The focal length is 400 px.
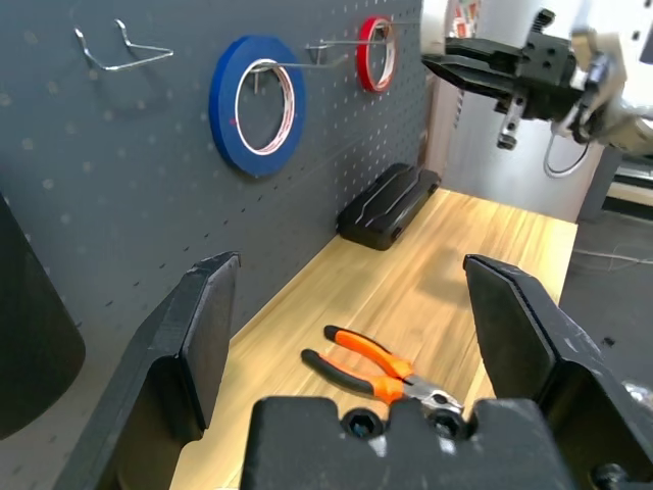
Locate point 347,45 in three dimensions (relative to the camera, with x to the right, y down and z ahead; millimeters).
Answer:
(25, -225, 449)

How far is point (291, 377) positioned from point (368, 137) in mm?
339

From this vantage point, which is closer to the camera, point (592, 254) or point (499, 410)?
point (499, 410)

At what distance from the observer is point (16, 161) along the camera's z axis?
0.22 m

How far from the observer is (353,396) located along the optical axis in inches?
14.67

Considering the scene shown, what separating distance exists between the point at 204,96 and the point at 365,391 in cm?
28.6

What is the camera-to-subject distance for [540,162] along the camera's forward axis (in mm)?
870

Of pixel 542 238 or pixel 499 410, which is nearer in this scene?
pixel 499 410

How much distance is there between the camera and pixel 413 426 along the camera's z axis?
6.0cm

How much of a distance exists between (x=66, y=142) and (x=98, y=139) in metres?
0.02

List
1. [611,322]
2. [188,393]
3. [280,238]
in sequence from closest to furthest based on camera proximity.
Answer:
[188,393], [280,238], [611,322]

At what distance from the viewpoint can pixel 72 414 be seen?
292 mm

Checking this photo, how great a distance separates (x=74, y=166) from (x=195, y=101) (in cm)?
10.0

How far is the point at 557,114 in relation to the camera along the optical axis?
318mm

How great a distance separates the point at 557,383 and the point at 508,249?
500mm

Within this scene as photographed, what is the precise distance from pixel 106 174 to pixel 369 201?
375mm

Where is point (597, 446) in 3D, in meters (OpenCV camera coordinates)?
(0.049, 0.036, 0.071)

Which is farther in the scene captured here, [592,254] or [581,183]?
[592,254]

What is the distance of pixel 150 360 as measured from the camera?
78mm

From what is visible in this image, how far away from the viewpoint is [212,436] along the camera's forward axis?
34.7 cm

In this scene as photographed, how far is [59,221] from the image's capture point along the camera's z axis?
245mm

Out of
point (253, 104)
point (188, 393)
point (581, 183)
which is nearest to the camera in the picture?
point (188, 393)

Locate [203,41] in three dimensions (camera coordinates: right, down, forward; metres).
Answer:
(-0.089, -0.150, 0.293)
